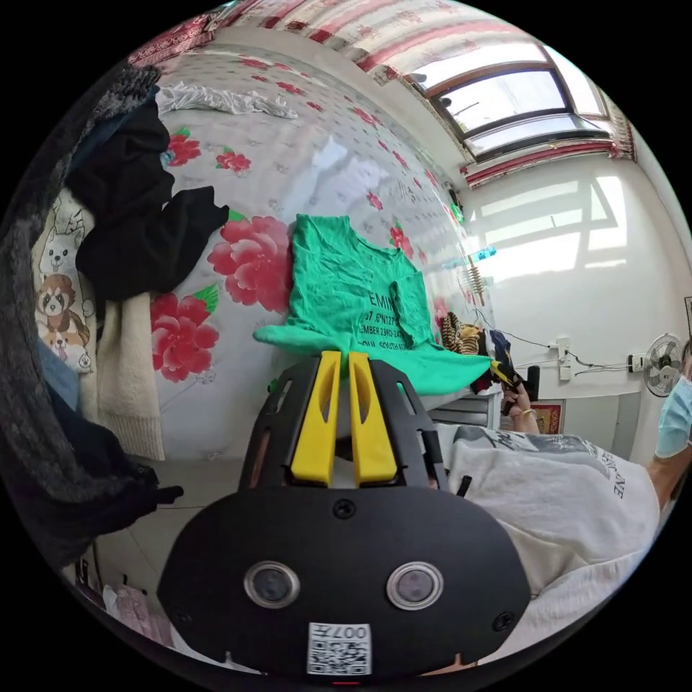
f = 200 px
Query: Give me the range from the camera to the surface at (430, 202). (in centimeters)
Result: 104.1
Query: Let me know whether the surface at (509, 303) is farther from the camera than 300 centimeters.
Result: No
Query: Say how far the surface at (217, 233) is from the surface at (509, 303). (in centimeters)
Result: 197.5
